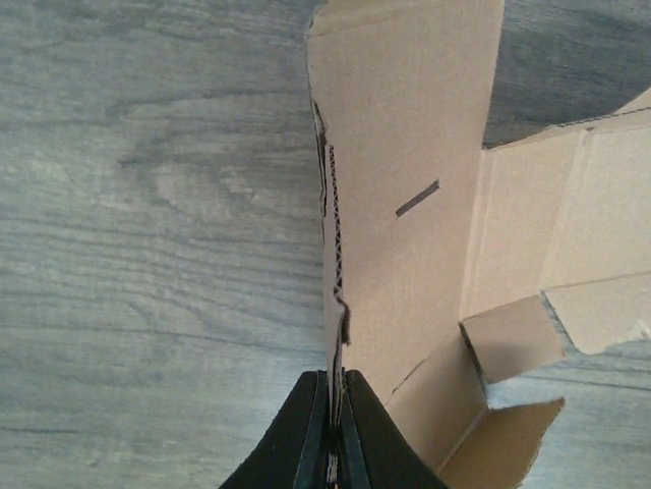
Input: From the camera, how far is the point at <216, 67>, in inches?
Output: approx. 8.9 inches
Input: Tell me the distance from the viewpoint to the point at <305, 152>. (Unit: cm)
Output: approx. 23.4 centimeters
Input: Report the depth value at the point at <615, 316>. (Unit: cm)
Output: approx. 24.4 centimeters
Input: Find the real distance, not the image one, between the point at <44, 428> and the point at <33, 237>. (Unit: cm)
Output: approx. 11.3 centimeters
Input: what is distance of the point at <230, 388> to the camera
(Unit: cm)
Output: approx. 24.0 centimeters
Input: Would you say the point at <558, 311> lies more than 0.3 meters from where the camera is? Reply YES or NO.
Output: NO
